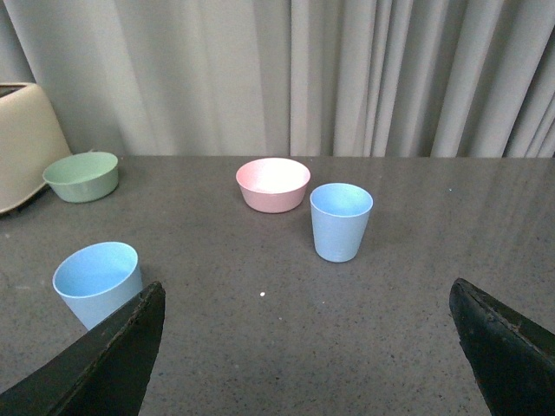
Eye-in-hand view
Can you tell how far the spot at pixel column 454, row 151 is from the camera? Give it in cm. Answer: 72
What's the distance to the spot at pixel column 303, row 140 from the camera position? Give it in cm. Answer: 71
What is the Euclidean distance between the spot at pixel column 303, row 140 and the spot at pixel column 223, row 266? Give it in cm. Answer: 36
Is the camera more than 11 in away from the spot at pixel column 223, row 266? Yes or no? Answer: yes
